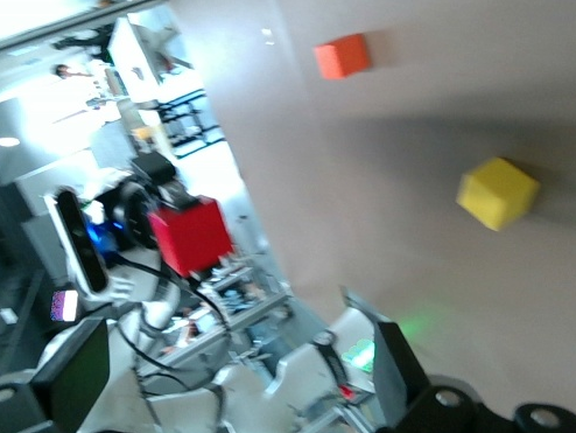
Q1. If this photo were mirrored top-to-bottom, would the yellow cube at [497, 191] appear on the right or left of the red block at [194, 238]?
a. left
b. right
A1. b. right

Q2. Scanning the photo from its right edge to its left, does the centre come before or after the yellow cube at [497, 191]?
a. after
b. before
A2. a. after

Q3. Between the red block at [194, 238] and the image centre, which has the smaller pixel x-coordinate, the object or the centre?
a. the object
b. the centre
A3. a. the object

